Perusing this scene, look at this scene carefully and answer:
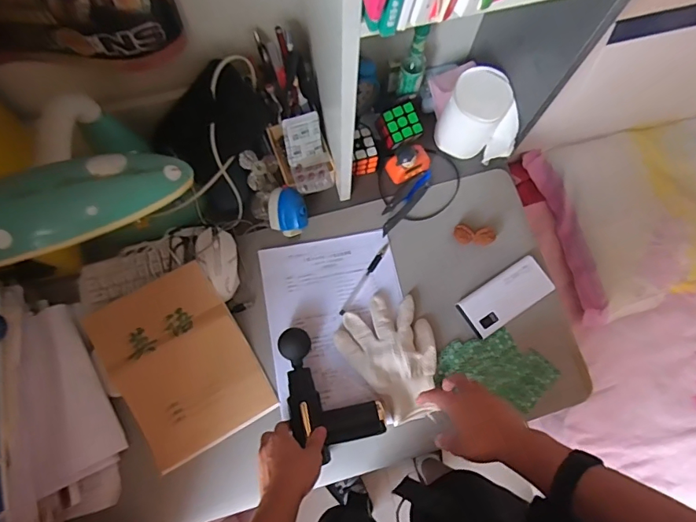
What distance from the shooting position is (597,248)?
2.813ft

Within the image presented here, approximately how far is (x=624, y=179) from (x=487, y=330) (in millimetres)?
443

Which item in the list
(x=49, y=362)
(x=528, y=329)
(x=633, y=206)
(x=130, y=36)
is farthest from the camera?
(x=633, y=206)

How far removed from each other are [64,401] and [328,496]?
0.808 meters

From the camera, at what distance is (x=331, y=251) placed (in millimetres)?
716

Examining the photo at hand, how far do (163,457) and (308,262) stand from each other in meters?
0.339

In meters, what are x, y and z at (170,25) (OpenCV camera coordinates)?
(-0.216, -0.287, 0.556)

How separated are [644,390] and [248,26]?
0.916 m

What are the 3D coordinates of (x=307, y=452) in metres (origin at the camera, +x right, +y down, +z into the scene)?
(-0.050, 0.233, 0.557)

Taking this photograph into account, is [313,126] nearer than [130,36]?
No

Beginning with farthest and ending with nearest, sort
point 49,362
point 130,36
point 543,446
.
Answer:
point 49,362 > point 130,36 > point 543,446

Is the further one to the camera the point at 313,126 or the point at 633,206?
the point at 633,206

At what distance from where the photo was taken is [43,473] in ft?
1.849

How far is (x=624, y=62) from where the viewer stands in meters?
0.909

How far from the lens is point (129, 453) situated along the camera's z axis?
62.6cm

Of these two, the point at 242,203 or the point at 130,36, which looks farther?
the point at 242,203

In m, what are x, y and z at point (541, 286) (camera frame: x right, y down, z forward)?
(0.285, 0.038, 0.672)

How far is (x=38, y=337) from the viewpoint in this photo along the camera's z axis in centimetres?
60.3

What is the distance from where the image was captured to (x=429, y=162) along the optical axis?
2.430 ft

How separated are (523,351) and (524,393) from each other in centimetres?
6.1

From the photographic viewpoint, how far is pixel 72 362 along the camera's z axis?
62.1 cm

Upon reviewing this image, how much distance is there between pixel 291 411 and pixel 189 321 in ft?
0.635

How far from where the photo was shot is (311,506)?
1.164 metres
